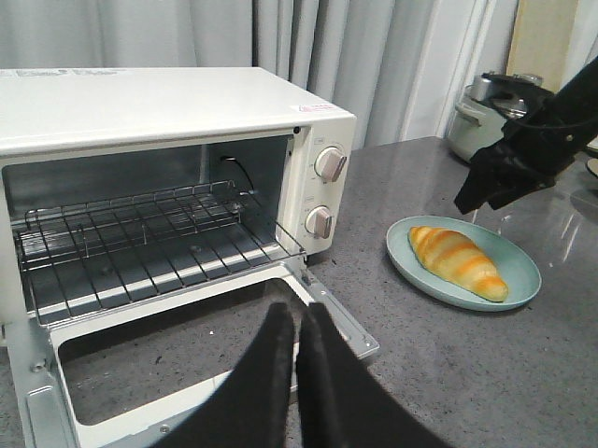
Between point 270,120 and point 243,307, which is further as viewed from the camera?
point 243,307

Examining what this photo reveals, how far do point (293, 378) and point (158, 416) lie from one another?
0.407ft

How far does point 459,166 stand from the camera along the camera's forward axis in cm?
94.9

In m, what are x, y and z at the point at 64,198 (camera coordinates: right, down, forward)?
(-0.277, -0.008, 0.549)

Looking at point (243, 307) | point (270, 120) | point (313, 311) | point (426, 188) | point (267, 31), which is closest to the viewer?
point (313, 311)

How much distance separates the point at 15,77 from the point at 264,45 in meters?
0.383

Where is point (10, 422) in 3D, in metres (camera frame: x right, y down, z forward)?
(-0.221, 0.166, 0.355)

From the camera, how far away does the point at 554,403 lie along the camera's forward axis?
0.446m

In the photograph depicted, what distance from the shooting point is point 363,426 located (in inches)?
2.55

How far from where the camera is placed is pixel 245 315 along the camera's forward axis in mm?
490

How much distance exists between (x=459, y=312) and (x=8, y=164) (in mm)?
476

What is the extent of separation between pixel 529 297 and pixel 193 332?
39.3cm

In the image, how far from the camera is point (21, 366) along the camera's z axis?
356 millimetres

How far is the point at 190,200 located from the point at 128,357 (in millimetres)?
242

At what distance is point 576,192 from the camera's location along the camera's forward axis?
2.972 ft

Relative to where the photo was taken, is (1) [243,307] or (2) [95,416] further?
(1) [243,307]

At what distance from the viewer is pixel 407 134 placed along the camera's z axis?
1.050 metres

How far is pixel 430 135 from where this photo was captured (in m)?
1.095

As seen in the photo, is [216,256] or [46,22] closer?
[216,256]

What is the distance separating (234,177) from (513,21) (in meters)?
0.805

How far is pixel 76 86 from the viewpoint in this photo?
44.8 cm

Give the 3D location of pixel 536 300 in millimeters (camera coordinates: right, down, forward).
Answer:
(300, 120, 589)

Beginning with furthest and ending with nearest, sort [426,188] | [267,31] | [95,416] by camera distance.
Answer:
[426,188], [267,31], [95,416]
